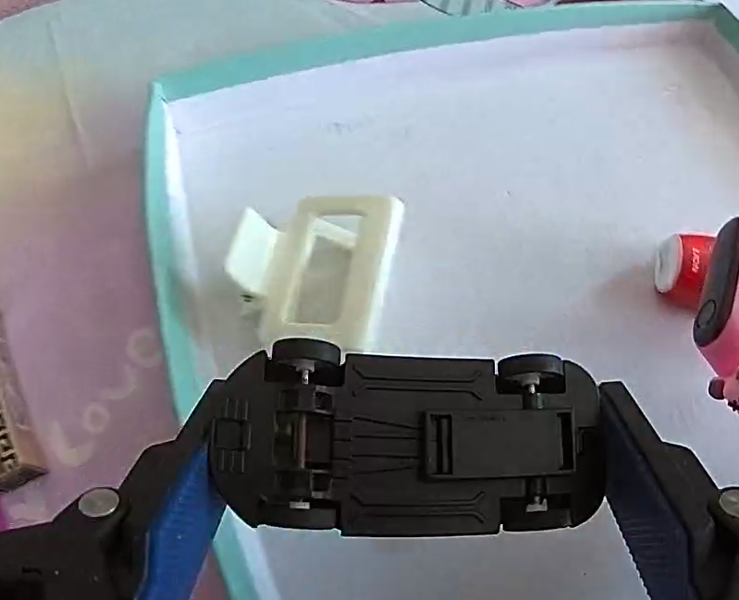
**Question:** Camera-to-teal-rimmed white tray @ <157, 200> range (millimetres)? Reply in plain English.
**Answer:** It's 175mm away.

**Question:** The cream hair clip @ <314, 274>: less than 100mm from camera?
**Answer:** No.

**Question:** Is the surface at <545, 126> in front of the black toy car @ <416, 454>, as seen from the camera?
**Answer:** No.

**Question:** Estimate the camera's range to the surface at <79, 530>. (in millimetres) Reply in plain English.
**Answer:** Approximately 72mm.

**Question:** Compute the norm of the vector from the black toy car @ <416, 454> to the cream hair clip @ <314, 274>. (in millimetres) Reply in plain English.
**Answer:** roughly 78mm

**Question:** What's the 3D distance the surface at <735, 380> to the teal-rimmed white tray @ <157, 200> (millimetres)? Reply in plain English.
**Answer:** Best guess: 182mm.

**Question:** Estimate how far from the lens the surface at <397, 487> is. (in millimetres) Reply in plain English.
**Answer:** The surface at <397, 487> sits about 96mm away.

